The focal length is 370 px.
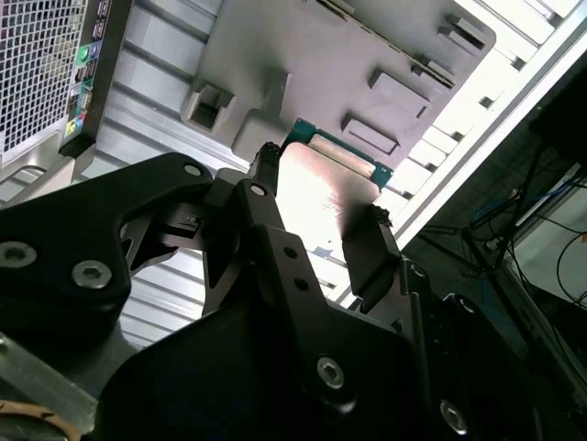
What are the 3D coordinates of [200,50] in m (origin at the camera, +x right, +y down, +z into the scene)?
(-0.082, -0.151, 0.325)

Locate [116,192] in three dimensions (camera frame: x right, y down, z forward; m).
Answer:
(-0.040, -0.006, 0.083)

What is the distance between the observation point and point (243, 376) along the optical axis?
63mm

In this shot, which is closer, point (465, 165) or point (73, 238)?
point (73, 238)

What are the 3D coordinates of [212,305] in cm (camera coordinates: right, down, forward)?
(-2.2, 2.4, 10.1)

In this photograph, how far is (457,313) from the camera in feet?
0.349

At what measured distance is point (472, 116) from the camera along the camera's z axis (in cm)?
35.2

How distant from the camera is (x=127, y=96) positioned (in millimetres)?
349

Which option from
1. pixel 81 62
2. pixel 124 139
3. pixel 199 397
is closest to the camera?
pixel 199 397

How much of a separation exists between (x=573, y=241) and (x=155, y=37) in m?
1.506

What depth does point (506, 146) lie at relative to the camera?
4.029 feet

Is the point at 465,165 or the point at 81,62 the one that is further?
the point at 465,165

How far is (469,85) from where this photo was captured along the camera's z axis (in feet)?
1.103

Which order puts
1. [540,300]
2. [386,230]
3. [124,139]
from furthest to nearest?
[540,300], [124,139], [386,230]

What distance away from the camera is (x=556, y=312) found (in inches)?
62.34

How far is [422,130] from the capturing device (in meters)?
0.355

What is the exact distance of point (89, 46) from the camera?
0.287 meters

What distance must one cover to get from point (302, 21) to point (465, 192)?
120.6 cm

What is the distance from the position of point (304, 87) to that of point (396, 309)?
0.276 m

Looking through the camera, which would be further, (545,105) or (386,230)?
(545,105)

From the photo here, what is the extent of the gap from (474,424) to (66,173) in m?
0.353

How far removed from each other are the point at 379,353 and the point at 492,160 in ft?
4.523

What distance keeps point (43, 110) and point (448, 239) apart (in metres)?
1.400
